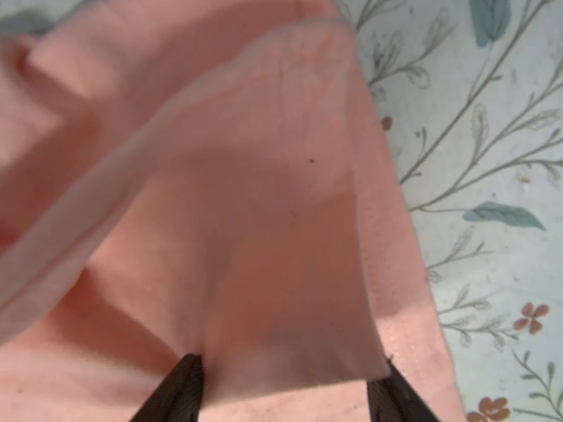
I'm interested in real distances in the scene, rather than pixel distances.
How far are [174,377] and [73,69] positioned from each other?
85mm

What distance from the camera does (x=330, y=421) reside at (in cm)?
12.3

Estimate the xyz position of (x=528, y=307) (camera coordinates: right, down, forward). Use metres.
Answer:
(0.102, 0.037, 0.120)

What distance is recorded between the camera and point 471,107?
0.097 m

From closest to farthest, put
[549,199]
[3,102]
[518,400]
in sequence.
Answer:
1. [3,102]
2. [549,199]
3. [518,400]

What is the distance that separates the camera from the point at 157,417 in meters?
0.066

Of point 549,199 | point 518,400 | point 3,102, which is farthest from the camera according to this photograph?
point 518,400

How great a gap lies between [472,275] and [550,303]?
3.9cm

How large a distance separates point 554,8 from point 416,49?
0.155 ft

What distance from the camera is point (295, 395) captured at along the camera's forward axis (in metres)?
0.118

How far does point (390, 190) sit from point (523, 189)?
0.170 feet

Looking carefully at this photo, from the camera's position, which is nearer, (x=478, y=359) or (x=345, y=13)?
(x=345, y=13)

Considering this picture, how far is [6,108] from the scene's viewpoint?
8.4cm

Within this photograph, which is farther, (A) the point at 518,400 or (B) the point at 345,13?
(A) the point at 518,400

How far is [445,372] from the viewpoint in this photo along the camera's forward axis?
12.3 centimetres

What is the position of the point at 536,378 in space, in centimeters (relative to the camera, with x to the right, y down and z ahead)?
(11.3, 6.9, 13.0)

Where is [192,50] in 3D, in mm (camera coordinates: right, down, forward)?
(-26, -44, 86)

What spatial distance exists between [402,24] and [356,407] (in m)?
0.134

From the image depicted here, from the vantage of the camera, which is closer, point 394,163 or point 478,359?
point 394,163

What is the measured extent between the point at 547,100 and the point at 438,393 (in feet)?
0.374

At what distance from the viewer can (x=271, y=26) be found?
0.278ft

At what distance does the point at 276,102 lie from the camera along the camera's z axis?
0.090 metres

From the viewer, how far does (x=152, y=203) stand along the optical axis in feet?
0.314
